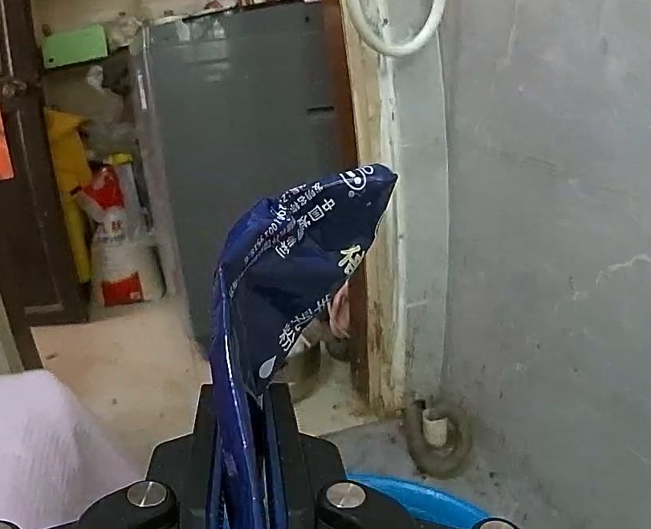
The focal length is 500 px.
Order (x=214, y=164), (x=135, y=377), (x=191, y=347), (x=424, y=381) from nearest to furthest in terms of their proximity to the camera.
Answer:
(x=424, y=381), (x=214, y=164), (x=135, y=377), (x=191, y=347)

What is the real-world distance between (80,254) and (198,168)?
0.727 m

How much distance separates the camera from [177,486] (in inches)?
3.02

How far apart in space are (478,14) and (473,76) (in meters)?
0.101

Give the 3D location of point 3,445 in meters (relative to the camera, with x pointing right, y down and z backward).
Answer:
(-0.191, 0.112, -0.238)

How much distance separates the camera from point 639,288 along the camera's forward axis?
0.494m

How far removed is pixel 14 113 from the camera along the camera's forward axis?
1.202m

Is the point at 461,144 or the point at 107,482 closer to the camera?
the point at 107,482

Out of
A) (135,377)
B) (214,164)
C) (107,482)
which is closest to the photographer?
(107,482)

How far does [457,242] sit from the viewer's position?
2.852 feet

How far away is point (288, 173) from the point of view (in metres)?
1.163

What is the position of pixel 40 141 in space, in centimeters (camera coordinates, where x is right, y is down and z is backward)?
(-85.7, -38.6, -129.7)

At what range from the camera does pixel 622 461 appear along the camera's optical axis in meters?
0.529

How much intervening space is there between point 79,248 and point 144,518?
1.662 meters

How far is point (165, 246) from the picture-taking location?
1348mm

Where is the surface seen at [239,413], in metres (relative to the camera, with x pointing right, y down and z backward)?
(-0.014, 0.026, -0.082)

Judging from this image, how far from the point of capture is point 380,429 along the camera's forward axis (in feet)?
3.252

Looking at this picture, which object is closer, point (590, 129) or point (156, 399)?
point (590, 129)

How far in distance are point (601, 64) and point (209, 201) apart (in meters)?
0.874

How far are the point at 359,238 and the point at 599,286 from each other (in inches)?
21.69

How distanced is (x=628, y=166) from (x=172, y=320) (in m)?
1.326

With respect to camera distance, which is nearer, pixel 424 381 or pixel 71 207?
pixel 424 381

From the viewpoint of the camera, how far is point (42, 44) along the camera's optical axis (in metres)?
1.417
